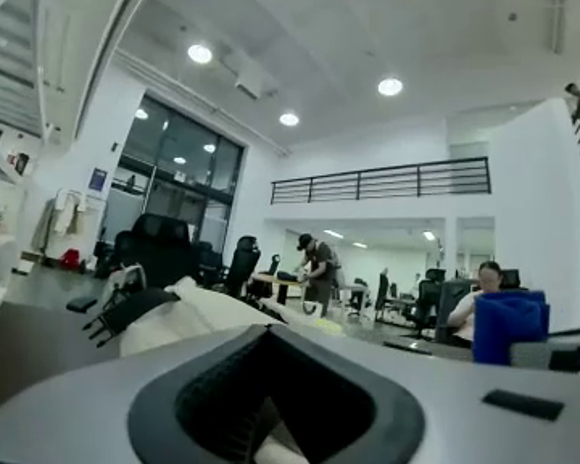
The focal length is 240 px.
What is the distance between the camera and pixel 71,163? It's about 357 cm away.
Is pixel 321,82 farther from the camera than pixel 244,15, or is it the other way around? Pixel 321,82 sits farther back.
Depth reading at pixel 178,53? Estimated at 471 cm.
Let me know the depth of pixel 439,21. Maybe 337 cm.
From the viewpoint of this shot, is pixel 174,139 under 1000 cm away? yes
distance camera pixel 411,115 Around 579 cm.
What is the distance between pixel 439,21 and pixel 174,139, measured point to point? My estimate is 655 cm.
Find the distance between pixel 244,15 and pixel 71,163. Estimated: 470 cm.
